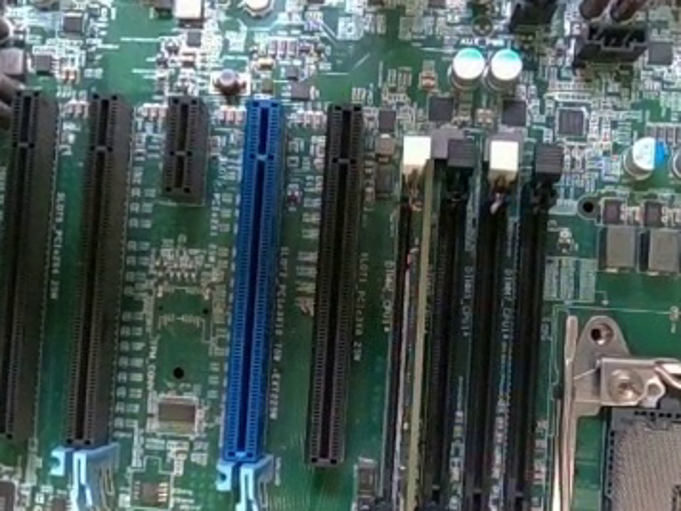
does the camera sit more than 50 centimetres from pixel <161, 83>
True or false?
False.

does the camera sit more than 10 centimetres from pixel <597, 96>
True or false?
True.

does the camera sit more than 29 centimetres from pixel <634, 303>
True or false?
False.

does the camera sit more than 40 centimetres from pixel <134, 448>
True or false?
False.

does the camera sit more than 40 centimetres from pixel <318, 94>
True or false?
False.

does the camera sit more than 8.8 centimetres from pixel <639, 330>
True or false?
True.

